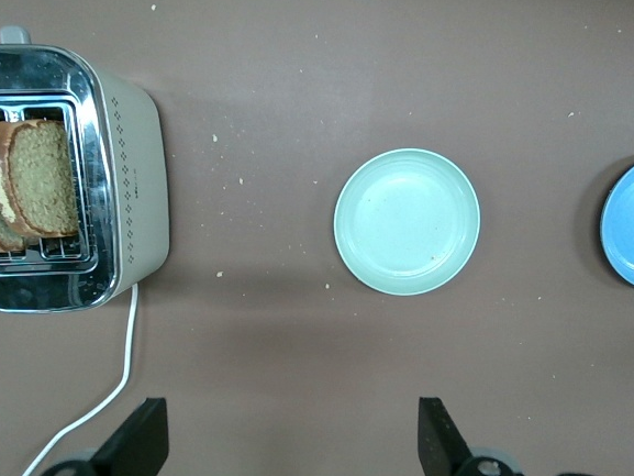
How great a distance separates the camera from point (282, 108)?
0.564 m

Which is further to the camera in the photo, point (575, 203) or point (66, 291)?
point (575, 203)

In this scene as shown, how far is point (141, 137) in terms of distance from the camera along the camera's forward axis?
47.8 cm

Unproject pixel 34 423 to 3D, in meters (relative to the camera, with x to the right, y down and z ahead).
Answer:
(-0.411, 0.271, 0.614)

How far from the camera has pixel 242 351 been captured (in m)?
0.609

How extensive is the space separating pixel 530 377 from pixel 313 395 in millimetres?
327

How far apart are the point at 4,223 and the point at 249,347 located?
33.9cm

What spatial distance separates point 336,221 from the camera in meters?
0.571

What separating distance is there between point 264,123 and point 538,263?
0.433m

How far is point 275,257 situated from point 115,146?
253mm

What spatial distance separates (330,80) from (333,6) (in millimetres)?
92

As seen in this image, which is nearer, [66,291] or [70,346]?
[66,291]

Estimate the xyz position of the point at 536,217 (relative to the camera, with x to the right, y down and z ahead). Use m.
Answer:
(0.310, -0.030, 0.595)

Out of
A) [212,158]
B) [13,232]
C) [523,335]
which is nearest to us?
[13,232]

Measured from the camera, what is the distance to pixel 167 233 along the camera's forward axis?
22.02 inches

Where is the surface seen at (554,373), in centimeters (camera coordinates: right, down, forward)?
(35.8, 20.4, 63.0)

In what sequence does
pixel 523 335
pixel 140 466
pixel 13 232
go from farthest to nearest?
pixel 523 335
pixel 13 232
pixel 140 466

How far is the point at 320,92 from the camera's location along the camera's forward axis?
562mm

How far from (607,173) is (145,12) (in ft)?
2.146

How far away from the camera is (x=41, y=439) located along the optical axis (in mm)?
618

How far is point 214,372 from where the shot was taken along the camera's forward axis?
0.612m

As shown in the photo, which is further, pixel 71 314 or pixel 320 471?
pixel 320 471

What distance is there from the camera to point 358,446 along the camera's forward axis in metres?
0.637
